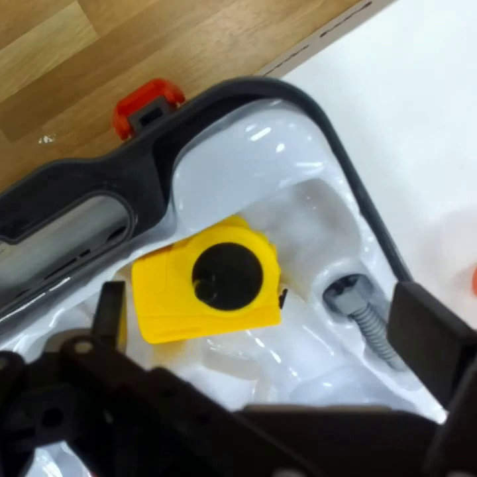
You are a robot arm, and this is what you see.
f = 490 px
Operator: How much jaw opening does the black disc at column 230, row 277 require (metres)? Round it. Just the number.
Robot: 0.03
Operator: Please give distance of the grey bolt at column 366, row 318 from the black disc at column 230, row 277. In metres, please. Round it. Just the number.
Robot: 0.06
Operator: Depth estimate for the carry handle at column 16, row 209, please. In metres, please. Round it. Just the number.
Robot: 0.19
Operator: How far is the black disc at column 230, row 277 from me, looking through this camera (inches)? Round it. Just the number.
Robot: 8
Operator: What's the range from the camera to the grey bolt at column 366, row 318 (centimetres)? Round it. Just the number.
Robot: 21
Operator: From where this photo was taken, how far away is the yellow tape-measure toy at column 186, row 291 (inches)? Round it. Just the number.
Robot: 8
